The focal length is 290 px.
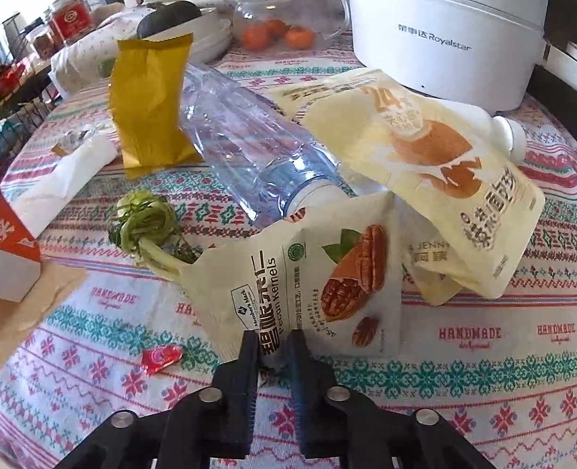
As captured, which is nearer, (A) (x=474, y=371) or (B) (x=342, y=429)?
(B) (x=342, y=429)

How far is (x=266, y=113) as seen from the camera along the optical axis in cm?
14.8

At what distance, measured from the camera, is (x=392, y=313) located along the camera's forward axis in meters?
0.123

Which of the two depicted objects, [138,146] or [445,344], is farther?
[138,146]

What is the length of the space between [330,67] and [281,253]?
282 millimetres

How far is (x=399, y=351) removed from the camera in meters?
0.125

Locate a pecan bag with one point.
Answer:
[309, 282]

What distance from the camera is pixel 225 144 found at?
162 mm

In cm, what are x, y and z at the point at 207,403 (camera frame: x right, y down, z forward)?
(-2.2, 4.6, 6.8)

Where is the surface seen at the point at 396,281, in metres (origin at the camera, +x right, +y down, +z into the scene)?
(0.048, 0.020, 0.121)

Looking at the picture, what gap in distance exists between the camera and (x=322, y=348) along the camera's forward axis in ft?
0.399

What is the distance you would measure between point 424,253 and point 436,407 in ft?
0.244

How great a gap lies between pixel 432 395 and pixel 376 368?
0.108 ft

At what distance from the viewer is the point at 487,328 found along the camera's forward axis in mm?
124

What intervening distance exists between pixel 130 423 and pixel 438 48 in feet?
0.996

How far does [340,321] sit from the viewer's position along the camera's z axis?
12.0cm

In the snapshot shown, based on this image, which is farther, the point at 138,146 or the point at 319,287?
the point at 138,146

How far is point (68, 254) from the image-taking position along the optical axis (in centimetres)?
18.0
